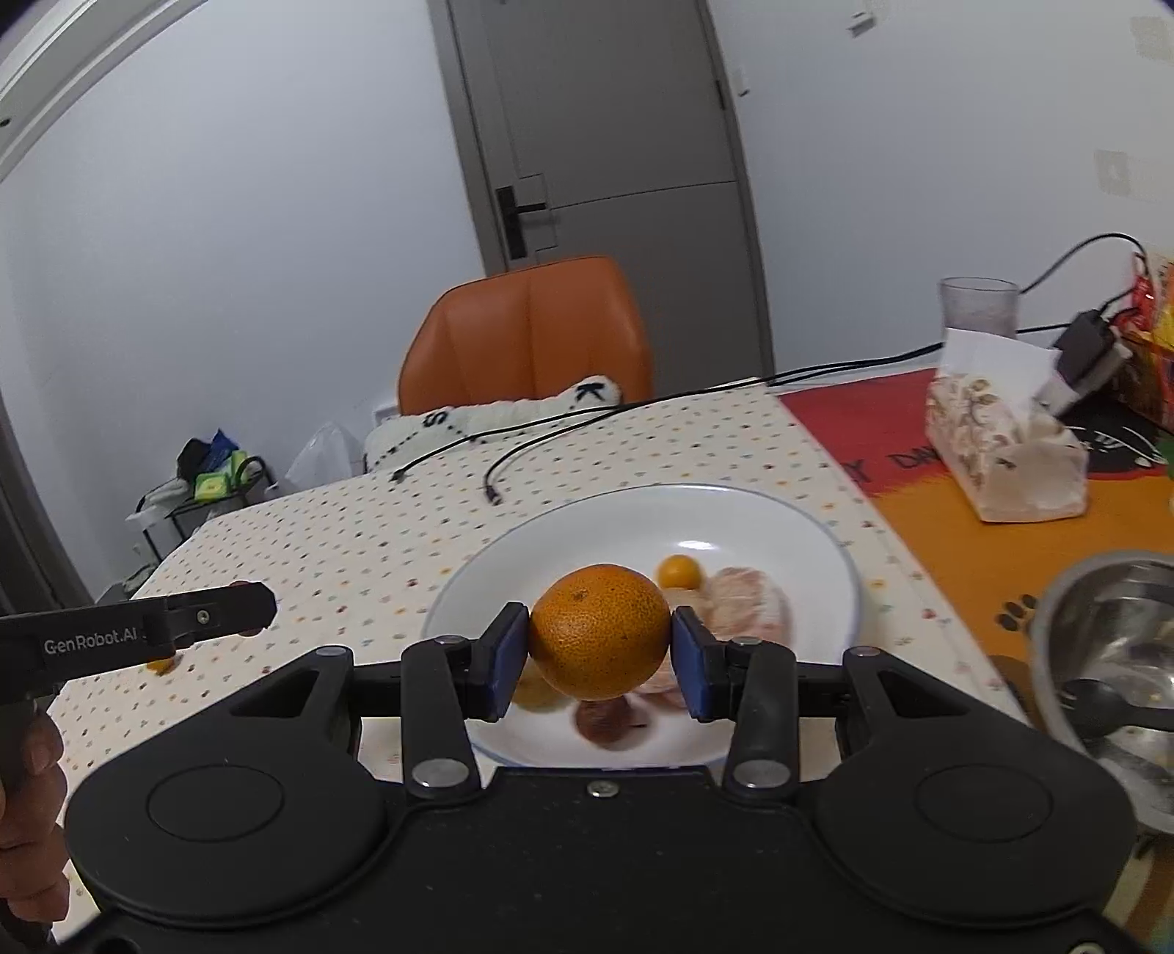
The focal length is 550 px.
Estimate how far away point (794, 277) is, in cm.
145.1
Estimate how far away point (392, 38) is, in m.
1.23
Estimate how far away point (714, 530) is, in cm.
31.1
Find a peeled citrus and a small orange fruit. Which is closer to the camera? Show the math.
Peeled citrus: pixel (749, 610), depth ≈ 24.1 cm
Small orange fruit: pixel (677, 571), depth ≈ 28.0 cm
Comparison: 24.1 < 28.0
Answer: peeled citrus
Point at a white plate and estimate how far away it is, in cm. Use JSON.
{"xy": [778, 529], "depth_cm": 28.5}
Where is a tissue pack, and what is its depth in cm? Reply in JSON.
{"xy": [999, 448], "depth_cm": 26.7}
